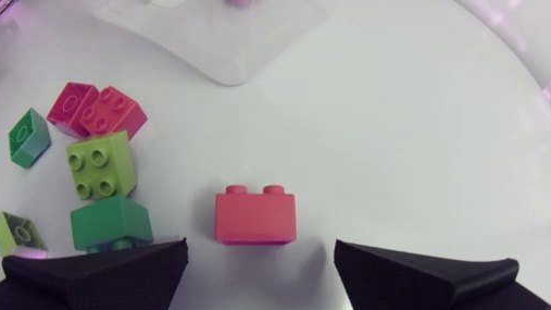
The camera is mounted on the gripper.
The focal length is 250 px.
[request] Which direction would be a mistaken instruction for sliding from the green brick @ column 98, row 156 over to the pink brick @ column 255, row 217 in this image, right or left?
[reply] left
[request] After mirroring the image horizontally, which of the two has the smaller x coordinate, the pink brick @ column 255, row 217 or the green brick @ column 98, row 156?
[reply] the pink brick
